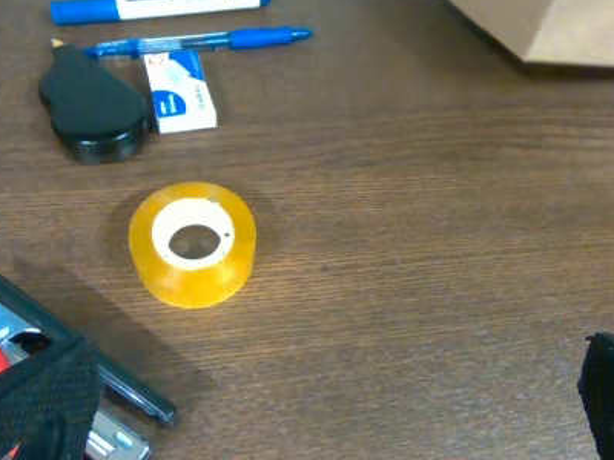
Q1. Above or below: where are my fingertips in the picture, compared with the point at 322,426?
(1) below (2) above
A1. 2

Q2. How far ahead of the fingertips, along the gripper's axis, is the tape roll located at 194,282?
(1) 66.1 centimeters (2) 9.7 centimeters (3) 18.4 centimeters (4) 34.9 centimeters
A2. 2

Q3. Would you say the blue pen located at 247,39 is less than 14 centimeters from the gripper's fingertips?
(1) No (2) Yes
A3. 1

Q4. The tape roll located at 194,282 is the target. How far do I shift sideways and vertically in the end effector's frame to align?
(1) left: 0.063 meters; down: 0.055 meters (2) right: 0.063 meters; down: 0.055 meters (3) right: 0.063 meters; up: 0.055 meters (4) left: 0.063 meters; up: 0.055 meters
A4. 1

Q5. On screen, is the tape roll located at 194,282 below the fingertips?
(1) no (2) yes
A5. 1

